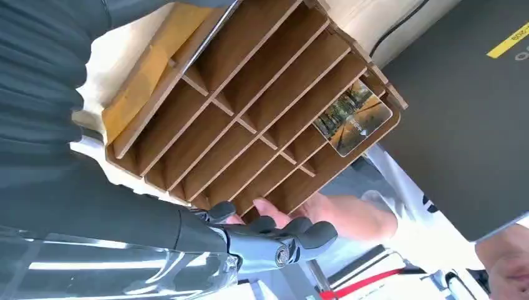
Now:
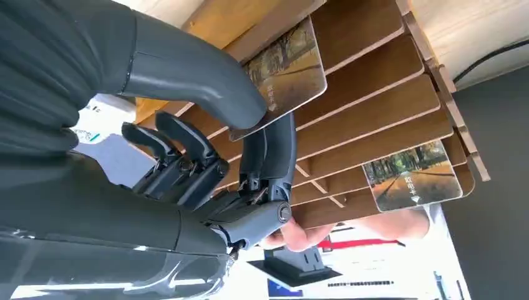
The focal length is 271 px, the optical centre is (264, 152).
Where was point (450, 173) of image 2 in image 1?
[378, 101]
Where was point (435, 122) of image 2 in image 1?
[351, 66]
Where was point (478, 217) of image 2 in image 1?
[423, 153]
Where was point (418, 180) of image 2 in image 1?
[359, 117]
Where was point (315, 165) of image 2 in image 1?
[278, 138]
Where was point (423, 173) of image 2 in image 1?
[361, 111]
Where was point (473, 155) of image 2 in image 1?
[387, 85]
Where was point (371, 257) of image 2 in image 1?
out of view
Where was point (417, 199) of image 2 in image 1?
[364, 133]
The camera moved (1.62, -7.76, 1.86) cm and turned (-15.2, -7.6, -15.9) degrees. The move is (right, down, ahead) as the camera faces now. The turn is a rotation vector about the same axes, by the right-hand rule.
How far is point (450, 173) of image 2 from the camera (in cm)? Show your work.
In image 1: (378, 101)
Lens distortion: small
With the camera's turn undone = (378, 101) rotated by (15.2, 7.6, 15.9) degrees = (456, 60)
Shift in y = 60 - 173 = -113 px
Pixels from centre = 60 - 152 = -92 px
Depth = (focal length × move down - pixels from centre × move ahead) / shift = (271 × (-7.76) - (-92) × 1.86) / (-113) = (-2102.96 - (-171.12)) / (-113) = -1931.84 / (-113) = 17.1 cm
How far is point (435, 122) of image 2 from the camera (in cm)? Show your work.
In image 1: (351, 66)
Lens distortion: small
With the camera's turn undone = (351, 66) rotated by (15.2, 7.6, 15.9) degrees = (442, 9)
Shift in y = 9 - 122 = -113 px
Pixels from centre = 9 - 152 = -143 px
Depth = (focal length × move down - pixels from centre × move ahead) / shift = (271 × (-7.76) - (-143) × 1.86) / (-113) = (-2102.96 - (-265.98)) / (-113) = -1836.98 / (-113) = 16.3 cm
